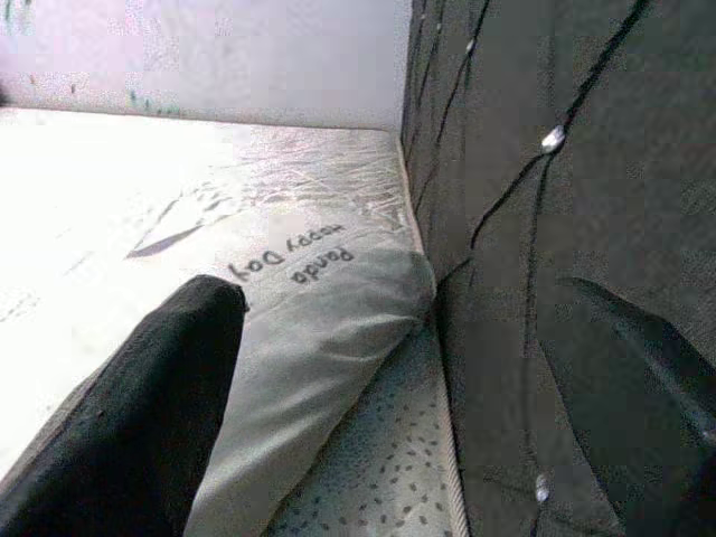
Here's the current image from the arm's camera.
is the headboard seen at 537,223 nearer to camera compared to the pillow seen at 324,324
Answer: yes
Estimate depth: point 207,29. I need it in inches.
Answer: Point 207,29 sits about 49.5in away.
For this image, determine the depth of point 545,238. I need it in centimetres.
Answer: Close to 29.0cm.
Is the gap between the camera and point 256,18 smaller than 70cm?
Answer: no
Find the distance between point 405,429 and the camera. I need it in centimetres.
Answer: Somewhere near 48.4cm.
